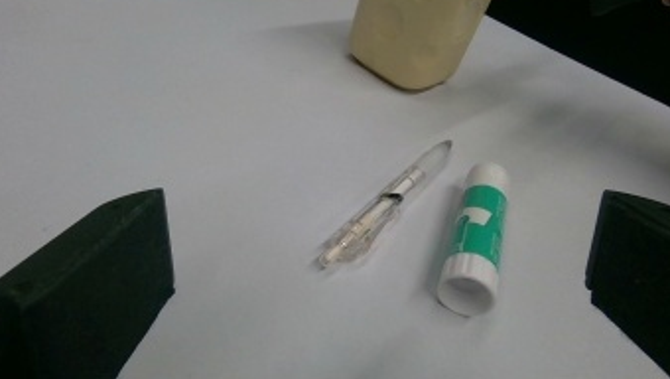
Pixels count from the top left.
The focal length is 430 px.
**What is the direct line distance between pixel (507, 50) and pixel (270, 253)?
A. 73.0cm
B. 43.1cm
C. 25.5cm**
B

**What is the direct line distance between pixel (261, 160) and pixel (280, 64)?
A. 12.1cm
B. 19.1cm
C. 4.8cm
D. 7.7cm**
A

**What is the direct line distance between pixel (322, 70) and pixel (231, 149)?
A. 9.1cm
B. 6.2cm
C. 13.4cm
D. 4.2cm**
C

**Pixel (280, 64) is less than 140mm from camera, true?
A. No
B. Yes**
A

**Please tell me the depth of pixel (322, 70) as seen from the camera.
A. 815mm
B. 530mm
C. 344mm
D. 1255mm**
C

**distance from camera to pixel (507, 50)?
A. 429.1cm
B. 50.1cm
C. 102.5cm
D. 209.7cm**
B

